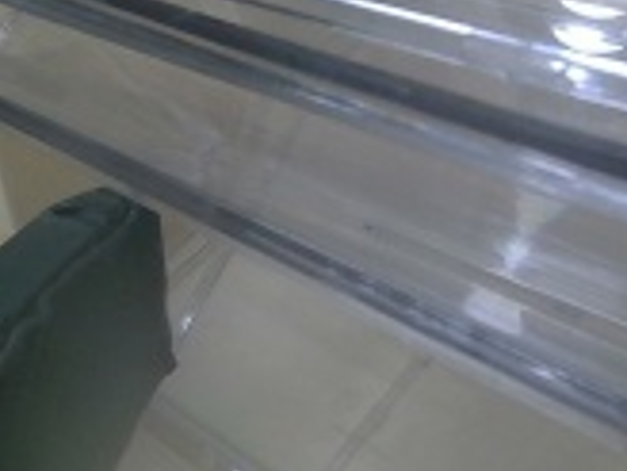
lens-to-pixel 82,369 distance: 83 millimetres
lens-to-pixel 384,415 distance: 287 millimetres
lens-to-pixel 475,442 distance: 270 millimetres
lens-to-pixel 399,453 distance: 275 millimetres
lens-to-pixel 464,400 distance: 281 millimetres
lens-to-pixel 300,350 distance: 316 millimetres
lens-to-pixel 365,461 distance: 277 millimetres
